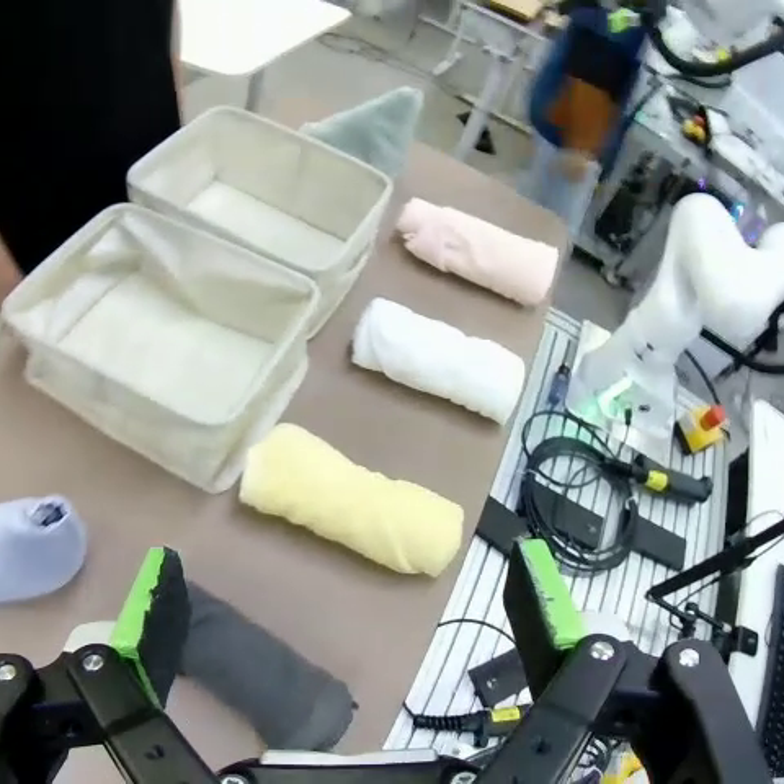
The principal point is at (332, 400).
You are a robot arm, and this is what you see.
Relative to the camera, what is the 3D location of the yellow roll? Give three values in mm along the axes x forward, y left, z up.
[564, -60, -120]
